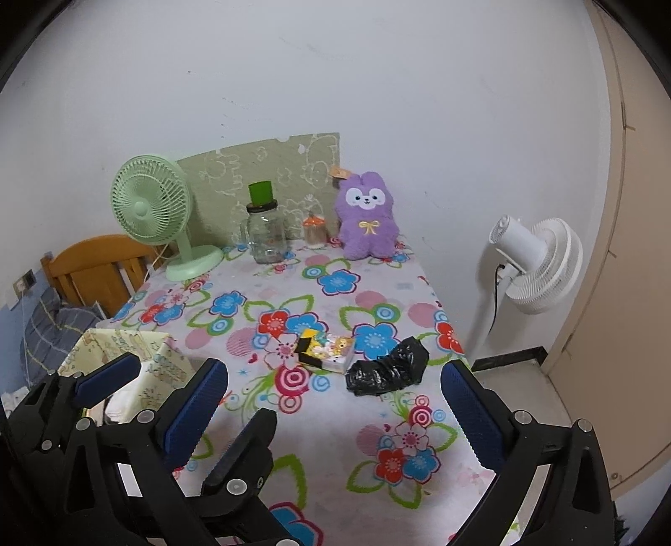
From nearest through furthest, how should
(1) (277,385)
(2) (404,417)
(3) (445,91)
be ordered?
(2) (404,417) < (1) (277,385) < (3) (445,91)

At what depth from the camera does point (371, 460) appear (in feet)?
0.720

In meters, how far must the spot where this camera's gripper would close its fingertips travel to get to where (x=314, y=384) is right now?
0.202

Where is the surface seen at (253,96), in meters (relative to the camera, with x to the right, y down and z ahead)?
(-0.200, -0.478, 0.494)

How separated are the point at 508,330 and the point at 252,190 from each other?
1121 millimetres

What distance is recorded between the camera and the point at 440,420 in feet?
0.813

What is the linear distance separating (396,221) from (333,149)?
262 millimetres

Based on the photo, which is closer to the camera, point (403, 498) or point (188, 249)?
point (403, 498)

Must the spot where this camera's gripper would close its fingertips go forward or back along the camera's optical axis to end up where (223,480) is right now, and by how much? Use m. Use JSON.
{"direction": "back", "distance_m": 0.068}

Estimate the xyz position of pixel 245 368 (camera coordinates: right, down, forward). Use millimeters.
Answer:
(-123, 113, 335)

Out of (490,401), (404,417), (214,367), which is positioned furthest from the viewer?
(404,417)

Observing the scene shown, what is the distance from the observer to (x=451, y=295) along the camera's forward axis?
2.683 feet

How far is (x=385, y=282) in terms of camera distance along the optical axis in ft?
1.613

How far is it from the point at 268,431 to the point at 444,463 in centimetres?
21.3

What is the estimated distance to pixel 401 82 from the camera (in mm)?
474

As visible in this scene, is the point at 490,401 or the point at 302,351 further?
the point at 302,351

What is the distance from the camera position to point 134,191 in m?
0.392

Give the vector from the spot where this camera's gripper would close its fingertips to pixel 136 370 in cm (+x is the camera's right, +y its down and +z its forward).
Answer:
(-13.4, 1.9, 0.1)

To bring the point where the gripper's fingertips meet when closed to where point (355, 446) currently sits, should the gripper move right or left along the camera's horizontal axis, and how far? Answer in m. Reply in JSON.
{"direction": "right", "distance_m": 0.022}

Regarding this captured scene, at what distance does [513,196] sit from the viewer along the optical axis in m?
0.621

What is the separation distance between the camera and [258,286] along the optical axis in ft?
1.686

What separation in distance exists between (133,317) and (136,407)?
1.227 ft

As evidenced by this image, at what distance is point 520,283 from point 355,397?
0.577 m

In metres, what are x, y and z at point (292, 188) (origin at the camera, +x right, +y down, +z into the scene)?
(-0.107, -0.260, 0.638)

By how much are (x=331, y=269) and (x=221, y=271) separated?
0.891 feet

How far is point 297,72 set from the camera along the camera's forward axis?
461 millimetres

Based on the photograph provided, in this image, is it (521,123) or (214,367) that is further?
(521,123)
